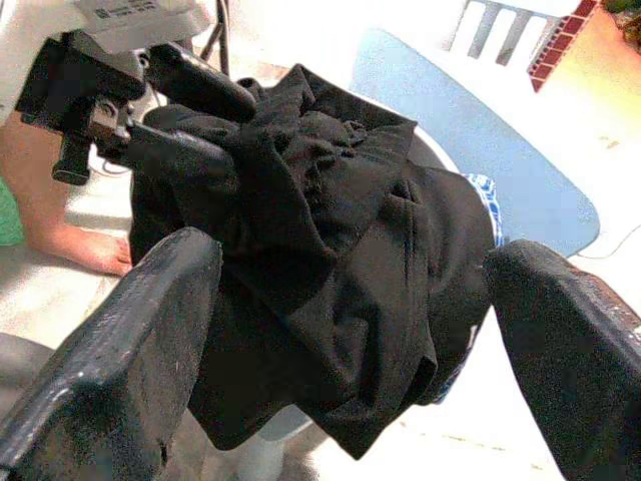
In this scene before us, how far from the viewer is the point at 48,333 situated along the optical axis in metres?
0.81

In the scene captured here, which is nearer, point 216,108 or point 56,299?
point 216,108

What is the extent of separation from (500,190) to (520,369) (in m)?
0.34

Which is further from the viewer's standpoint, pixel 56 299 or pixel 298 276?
pixel 56 299

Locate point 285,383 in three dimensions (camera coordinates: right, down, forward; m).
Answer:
(-0.022, 0.099, 0.275)

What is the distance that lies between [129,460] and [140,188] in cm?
26.3

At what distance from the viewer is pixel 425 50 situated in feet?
1.44

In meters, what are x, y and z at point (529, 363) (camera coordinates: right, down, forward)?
(0.043, 0.026, 0.083)

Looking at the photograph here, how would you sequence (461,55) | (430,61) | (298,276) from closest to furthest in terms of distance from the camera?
1. (298,276)
2. (430,61)
3. (461,55)

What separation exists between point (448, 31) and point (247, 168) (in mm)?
1210

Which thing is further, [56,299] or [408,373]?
[56,299]

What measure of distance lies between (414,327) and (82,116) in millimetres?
222

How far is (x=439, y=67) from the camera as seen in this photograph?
0.41 meters

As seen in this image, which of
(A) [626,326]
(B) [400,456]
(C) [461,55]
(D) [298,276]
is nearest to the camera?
(A) [626,326]

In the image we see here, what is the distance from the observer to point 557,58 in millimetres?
1205

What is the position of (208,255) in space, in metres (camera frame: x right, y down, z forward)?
(-0.024, 0.004, 0.088)

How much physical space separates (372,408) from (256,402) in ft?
0.28

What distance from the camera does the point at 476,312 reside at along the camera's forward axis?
0.32 m

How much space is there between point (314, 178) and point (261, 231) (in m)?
0.05

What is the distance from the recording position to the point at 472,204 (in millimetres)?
338

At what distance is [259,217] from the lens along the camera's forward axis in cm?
24.6

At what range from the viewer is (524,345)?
0.278ft

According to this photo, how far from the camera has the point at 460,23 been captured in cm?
115.3
